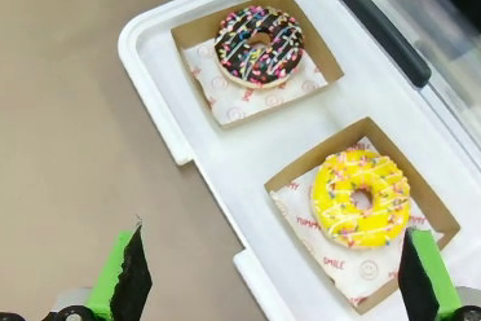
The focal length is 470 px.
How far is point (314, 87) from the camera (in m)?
0.475
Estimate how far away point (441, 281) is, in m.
0.104
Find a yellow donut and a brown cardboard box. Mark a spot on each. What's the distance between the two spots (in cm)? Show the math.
Yellow donut: at (354, 171), depth ≈ 41.8 cm
Brown cardboard box: at (432, 205), depth ≈ 41.7 cm
Offset across the image ≈ 8.3 cm
Depth offset = 41.8 - 41.7 = 0.1 cm
Distance = √(offset across the image² + depth offset²) = √(8.3² + 0.1²) = 8.3 cm
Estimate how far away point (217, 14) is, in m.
0.499
